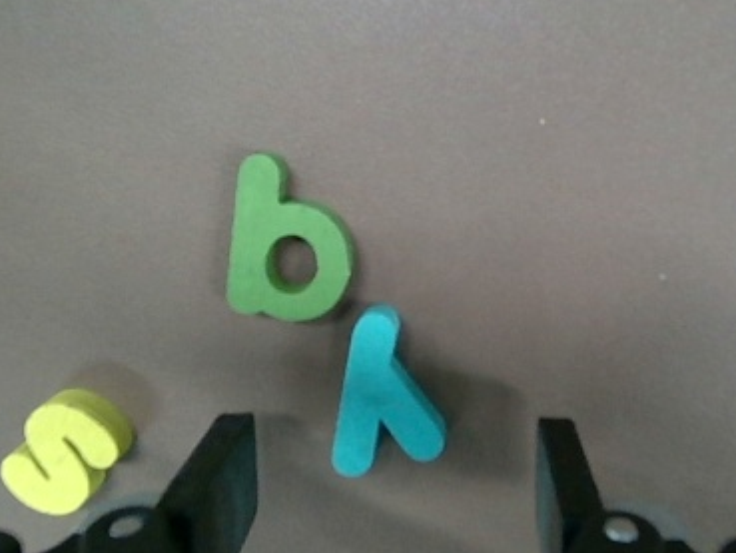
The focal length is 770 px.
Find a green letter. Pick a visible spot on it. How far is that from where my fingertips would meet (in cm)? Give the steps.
Where the fingertips would meet: at (400, 458), depth ≈ 16.4 cm
Green letter: at (268, 218), depth ≈ 15.4 cm
Ahead = object depth − fingertip depth = 15.4 − 16.4 = -1.0 cm
Right of the fingertips ≈ -2.6 cm
Down from the fingertips ≈ -5.1 cm
Distance = √(ahead² + right² + down²) = √((-1.0)² + (-2.6)² + (-5.1)²) = 5.8 cm
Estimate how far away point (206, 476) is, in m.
0.132
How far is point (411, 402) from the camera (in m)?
0.156
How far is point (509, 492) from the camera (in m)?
0.166
